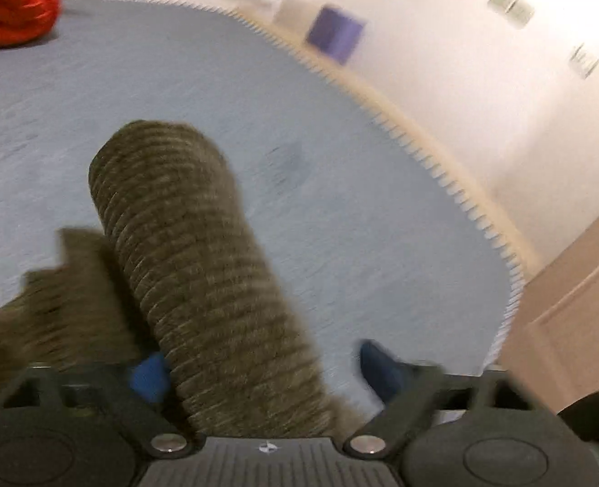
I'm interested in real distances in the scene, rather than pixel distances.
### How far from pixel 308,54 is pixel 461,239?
That's roughly 866 millimeters.

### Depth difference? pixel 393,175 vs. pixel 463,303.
It's 211 millimeters farther away.

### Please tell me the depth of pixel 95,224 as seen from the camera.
That's 309 millimeters.

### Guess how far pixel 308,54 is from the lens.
Depth: 1111 millimeters.

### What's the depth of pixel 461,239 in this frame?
About 687 millimeters from the camera.

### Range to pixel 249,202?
Around 445 millimeters.

